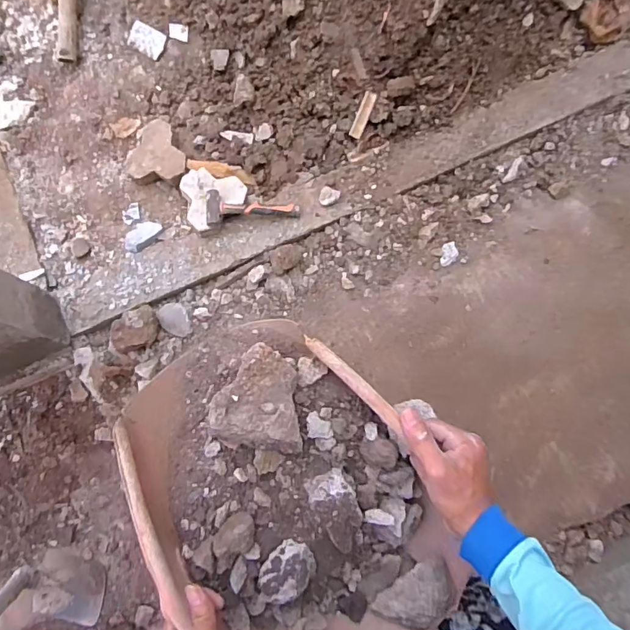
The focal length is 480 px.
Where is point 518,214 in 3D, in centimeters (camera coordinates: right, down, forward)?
(61.3, -30.6, 151.5)

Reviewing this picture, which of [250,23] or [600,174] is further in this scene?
[600,174]

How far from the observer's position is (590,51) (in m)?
1.596

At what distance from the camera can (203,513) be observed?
0.511 meters

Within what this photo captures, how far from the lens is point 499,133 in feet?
4.980

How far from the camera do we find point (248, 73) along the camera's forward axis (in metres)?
1.454

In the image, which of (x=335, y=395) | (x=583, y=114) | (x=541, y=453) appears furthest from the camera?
(x=583, y=114)

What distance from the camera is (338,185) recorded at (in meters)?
1.485

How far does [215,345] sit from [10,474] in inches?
44.49

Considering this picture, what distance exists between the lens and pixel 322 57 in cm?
140.3

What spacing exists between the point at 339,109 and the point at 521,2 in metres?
0.624

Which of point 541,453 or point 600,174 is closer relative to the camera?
point 541,453

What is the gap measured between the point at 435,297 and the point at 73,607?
1.385 metres

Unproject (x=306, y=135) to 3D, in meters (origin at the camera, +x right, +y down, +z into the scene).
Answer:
(-0.030, -0.563, 1.500)

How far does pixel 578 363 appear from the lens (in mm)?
1461

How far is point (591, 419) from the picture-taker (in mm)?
1431

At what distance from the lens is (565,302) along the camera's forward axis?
1479mm

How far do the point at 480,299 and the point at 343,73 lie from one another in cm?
78.9

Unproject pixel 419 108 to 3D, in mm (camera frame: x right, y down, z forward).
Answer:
(314, -632, 1492)

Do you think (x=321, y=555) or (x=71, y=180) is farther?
(x=71, y=180)

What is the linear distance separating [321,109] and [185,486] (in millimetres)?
1270

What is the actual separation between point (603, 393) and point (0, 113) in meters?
2.121

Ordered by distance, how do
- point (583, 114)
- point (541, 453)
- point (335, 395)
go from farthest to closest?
point (583, 114) → point (541, 453) → point (335, 395)
